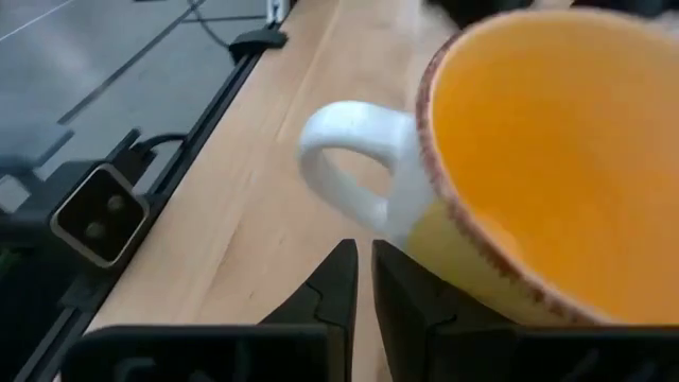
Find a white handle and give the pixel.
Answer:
(350, 159)

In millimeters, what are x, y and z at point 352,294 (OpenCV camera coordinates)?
(3, 21, 73)

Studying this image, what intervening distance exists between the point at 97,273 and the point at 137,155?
0.075 m

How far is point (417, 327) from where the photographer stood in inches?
2.78

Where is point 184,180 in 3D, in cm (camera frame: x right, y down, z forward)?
(-10.6, -0.9, 23.9)

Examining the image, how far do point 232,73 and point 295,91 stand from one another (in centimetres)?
7.8

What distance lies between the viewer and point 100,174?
0.180m

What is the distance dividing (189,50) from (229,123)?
218.2cm

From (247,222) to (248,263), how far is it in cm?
2.8

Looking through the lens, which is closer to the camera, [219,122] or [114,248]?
[114,248]

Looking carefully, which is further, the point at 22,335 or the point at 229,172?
the point at 229,172

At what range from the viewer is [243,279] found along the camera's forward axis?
0.185m

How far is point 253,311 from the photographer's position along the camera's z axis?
174 millimetres

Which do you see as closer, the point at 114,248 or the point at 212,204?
the point at 114,248

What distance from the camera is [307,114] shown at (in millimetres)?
271

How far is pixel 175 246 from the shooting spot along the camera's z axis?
203 mm

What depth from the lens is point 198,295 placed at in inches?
7.16

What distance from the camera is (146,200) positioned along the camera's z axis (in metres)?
0.226
